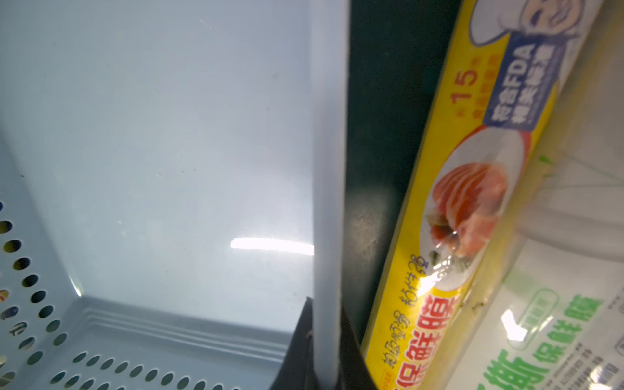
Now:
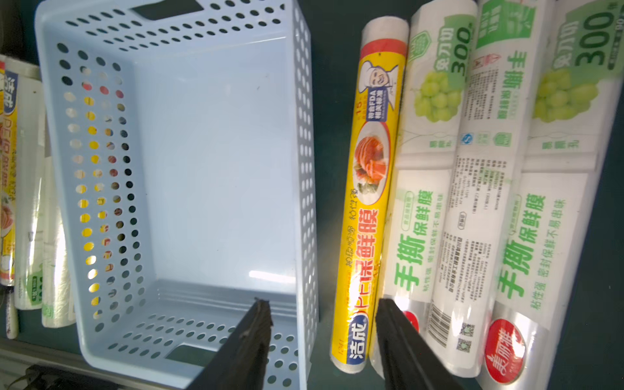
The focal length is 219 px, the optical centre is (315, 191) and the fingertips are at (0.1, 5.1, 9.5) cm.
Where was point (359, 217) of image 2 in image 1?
[424, 306]
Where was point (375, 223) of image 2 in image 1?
[450, 316]
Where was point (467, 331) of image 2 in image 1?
out of view
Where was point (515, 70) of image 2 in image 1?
out of view
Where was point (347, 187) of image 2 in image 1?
[402, 244]
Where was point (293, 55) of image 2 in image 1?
out of view
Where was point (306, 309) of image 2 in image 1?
out of view
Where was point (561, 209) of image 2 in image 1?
out of view
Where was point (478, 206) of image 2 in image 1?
out of view
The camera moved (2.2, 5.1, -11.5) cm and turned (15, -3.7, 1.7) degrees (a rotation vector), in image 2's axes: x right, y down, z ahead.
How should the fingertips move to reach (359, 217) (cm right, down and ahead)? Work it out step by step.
Match in image 1: (424, 306)
Lens distortion: small
Corrected for the turn = (424, 306) rotated by (-15, 3.7, -1.7) degrees = (473, 396)
Parallax in y = 396 - 217 = 179 px
Pixels from centre = 396 - 191 = 205 px
Depth = (focal length * move down - pixels from centre * move ahead) / parallax = (219 * 5.1 - 205 * (-11.5)) / 179 = (1116.9 - (-2357.5)) / 179 = 3474.4 / 179 = 19.4 cm
Right of the camera ≈ 3.9 cm
Down from the camera ≈ 2.1 cm
From the fingertips = (right, down, depth) - fingertips = (3.9, 2.1, 19.4) - (0.1, 5.1, 9.5) = (3.8, -3.0, 9.9) cm
Would closing now pinch that exact spot? no
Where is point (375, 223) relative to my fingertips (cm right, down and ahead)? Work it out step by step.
Match in image 1: (450, 316)
Lens distortion: small
Corrected for the turn = (450, 316) rotated by (-15, 3.7, -1.7) degrees = (510, 412)
Parallax in y = 412 - 223 = 189 px
Pixels from centre = 412 - 191 = 221 px
Depth = (focal length * move down - pixels from centre * move ahead) / parallax = (219 * 5.1 - 221 * (-11.5)) / 189 = (1116.9 - (-2541.5)) / 189 = 3658.4 / 189 = 19.4 cm
Right of the camera = (x - centre x) * depth / focal length = (375 - 315) * 19.4 / 219 = 5.3 cm
Down from the camera = (y - centre y) * depth / focal length = (223 - 191) * 19.4 / 219 = 2.8 cm
From the fingertips = (right, down, depth) - fingertips = (5.3, 2.8, 19.4) - (0.1, 5.1, 9.5) = (5.2, -2.3, 9.9) cm
Would closing now pinch that exact spot? no
